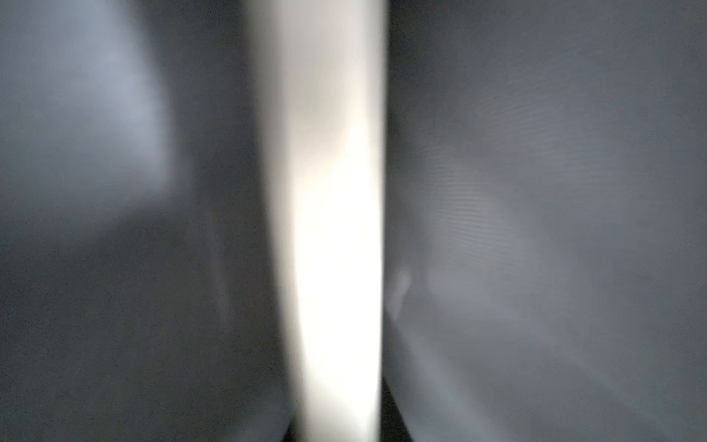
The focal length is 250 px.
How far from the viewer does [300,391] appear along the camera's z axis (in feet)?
0.384

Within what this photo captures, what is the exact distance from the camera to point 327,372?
0.318ft

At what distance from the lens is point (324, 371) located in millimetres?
97
